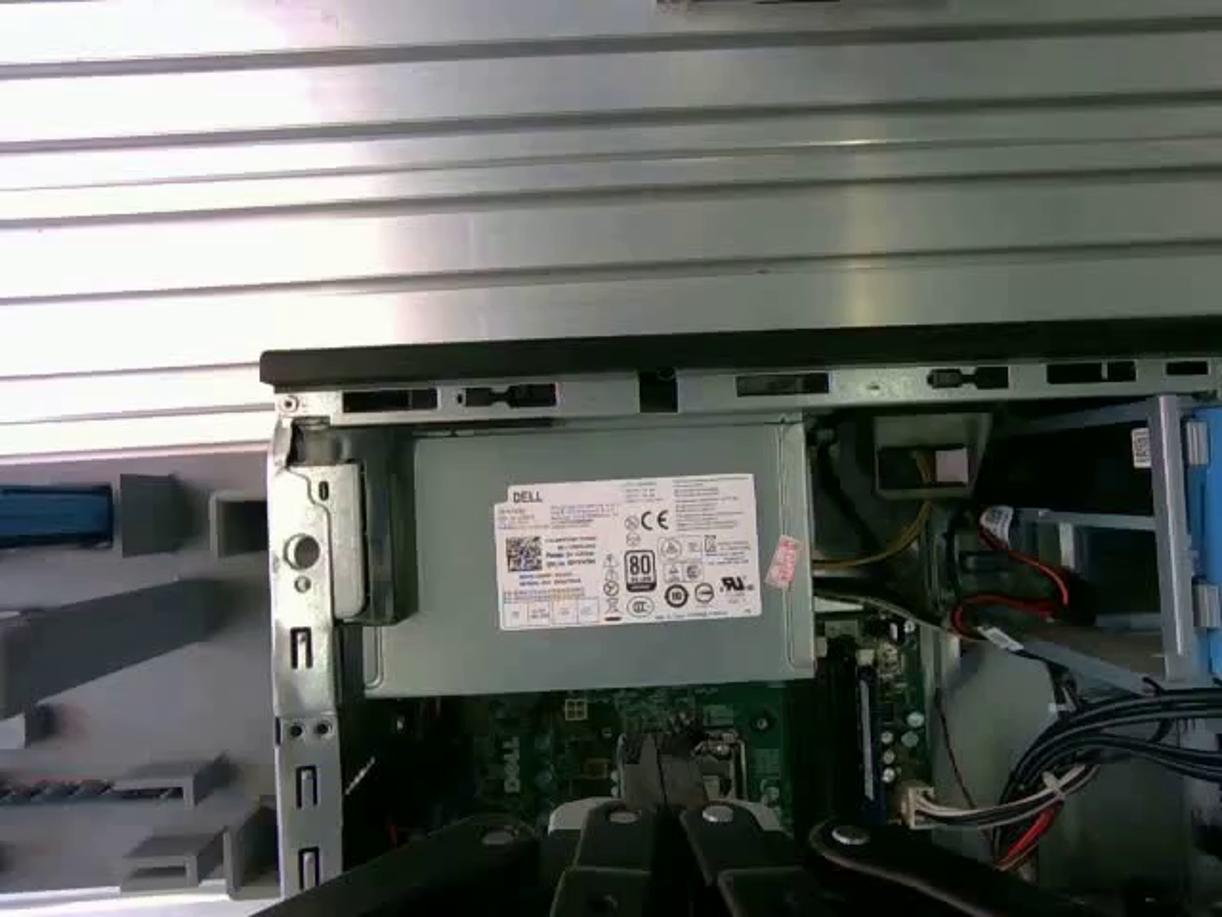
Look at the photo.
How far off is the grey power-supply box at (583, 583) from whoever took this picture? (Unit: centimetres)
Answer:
22.2 centimetres
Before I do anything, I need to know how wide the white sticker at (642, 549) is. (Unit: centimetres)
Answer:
4.2 centimetres
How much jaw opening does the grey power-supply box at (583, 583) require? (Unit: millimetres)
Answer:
76 millimetres
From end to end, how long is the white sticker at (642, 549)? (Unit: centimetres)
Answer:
7.6 centimetres
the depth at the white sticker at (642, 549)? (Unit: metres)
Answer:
0.223 metres
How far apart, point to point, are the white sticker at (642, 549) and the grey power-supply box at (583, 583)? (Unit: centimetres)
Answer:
2.0 centimetres
